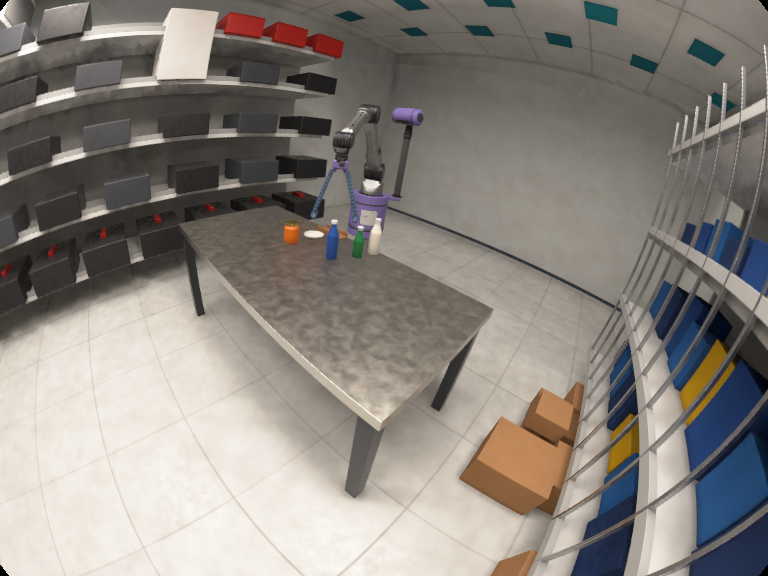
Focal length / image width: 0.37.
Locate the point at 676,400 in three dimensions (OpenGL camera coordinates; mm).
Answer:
(1331, -512, -728)

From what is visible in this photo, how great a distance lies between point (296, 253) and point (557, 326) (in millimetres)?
2930

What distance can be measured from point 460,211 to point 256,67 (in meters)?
4.29

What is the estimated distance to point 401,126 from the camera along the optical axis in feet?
17.80

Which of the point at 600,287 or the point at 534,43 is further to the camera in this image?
the point at 600,287

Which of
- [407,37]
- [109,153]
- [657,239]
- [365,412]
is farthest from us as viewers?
[407,37]

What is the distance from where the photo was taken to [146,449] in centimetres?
100.5

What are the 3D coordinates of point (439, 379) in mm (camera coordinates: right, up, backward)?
(404, -666, -1976)

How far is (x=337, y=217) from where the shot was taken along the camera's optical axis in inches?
195.34

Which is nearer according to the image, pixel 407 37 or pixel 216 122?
pixel 216 122

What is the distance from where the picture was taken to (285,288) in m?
1.22

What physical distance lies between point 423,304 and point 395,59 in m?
6.20

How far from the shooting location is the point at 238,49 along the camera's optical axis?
204.9 cm

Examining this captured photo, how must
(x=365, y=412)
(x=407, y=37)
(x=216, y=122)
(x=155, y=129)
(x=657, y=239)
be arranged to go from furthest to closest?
(x=407, y=37) > (x=216, y=122) > (x=155, y=129) > (x=657, y=239) > (x=365, y=412)

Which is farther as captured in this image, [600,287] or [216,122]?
[600,287]

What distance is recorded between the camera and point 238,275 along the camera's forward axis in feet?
4.09

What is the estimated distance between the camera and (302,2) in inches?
99.14

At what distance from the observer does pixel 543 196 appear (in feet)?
13.64

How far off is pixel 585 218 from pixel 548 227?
0.69 m

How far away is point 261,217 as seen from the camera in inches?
79.43

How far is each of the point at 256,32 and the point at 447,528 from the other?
4.07 metres

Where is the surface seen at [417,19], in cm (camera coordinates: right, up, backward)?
(50.5, 405.1, -292.7)

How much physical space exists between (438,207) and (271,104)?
3687 millimetres
